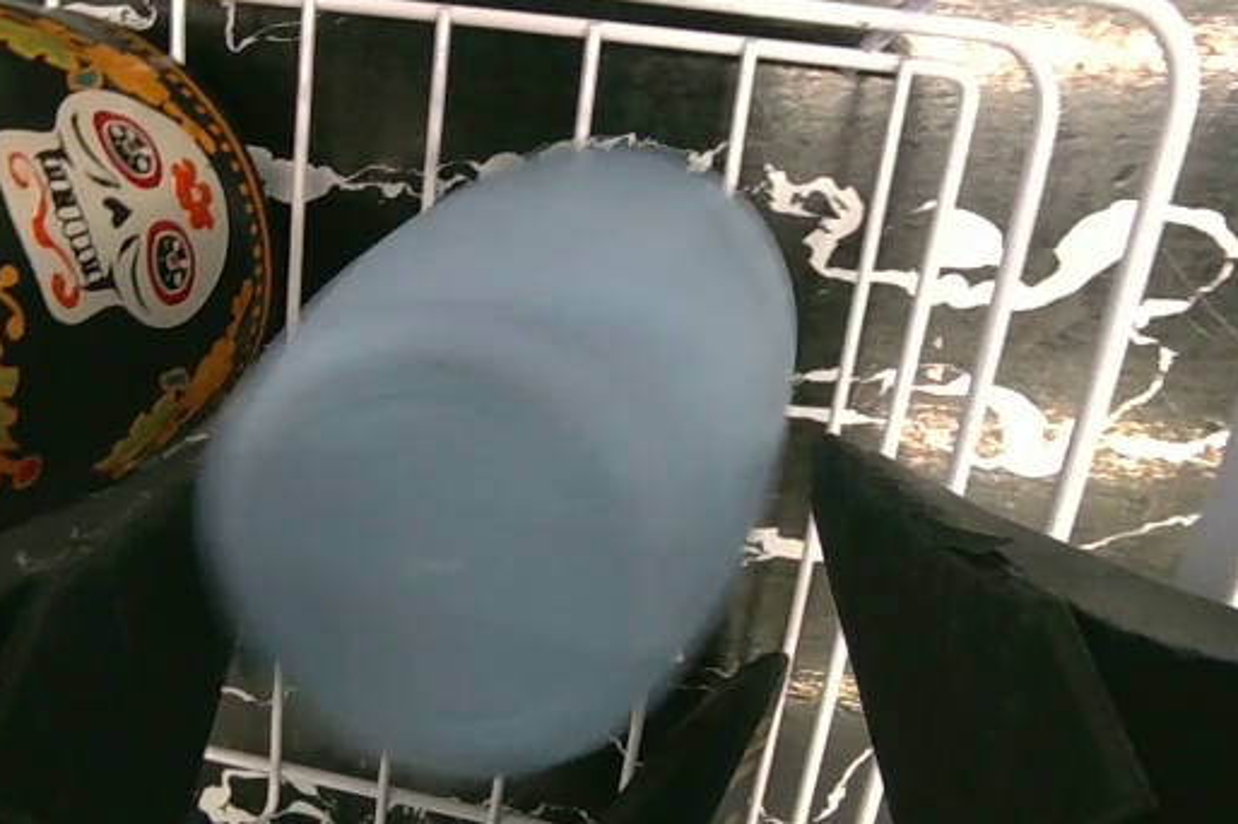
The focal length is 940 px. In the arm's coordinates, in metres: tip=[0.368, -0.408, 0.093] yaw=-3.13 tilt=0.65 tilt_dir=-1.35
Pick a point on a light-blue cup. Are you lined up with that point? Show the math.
Light-blue cup: pixel (485, 492)
Going straight down, the gripper lands at: (543, 455)
Offset right in the image ≈ 0.002 m
Offset up in the image ≈ 0.015 m, after correcting for the viewing angle (in raw pixels, the point is below the landing spot)
Image right, in the arm's axes = (cos(yaw), sin(yaw)) = (cos(-3.13), sin(-3.13)) = (-1.000, -0.012)
Image up, in the arm's axes = (-sin(yaw), cos(yaw)) = (0.012, -1.000)
Move = offset right × image right + offset up × image up = 0.002 × (-1.000, -0.012) + 0.015 × (0.012, -1.000) = (-0.002, -0.015) m
New position = tip + move = (0.368, -0.408) + (-0.002, -0.015) = (0.366, -0.423) m
Length of the move = √((-0.002)² + (-0.015)²) = 0.015 m
Lined up (within 0.02 m)? 0.015 < 0.02, so yes
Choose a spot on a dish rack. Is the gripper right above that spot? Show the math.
Dish rack: pixel (906, 42)
Going straight down, the gripper lands at: (543, 455)
Offset right in the image ≈ 0.064 m
Offset up in the image ≈ 0.069 m
Image right, in the arm's axes = (cos(yaw), sin(yaw)) = (cos(-3.13), sin(-3.13)) = (-1.000, -0.012)
Image up, in the arm's axes = (-sin(yaw), cos(yaw)) = (0.012, -1.000)
Move = offset right × image right + offset up × image up = 0.064 × (-1.000, -0.012) + 0.069 × (0.012, -1.000) = (-0.063, -0.070) m
New position = tip + move = (0.368, -0.408) + (-0.063, -0.070) = (0.305, -0.478) m
Length of the move = √((-0.063)² + (-0.070)²) = 0.094 m
Lined up (within 0.02 m)? 0.094 ≥ 0.02, so no
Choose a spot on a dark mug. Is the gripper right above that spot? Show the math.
Dark mug: pixel (30, 290)
Going straight down, the gripper lands at: (543, 455)
Offset right in the image ≈ -0.070 m
Offset up in the image ≈ 0.028 m
Image right, in the arm's axes = (cos(yaw), sin(yaw)) = (cos(-3.13), sin(-3.13)) = (-1.000, -0.012)
Image up, in the arm's axes = (-sin(yaw), cos(yaw)) = (0.012, -1.000)
Move = offset right × image right + offset up × image up = -0.070 × (-1.000, -0.012) + 0.028 × (0.012, -1.000) = (0.070, -0.027) m
New position = tip + move = (0.368, -0.408) + (0.070, -0.027) = (0.438, -0.435) m
Length of the move = √(0.070² + (-0.027)²) = 0.075 m
Lined up (within 0.02 m)? 0.075 ≥ 0.02, so no
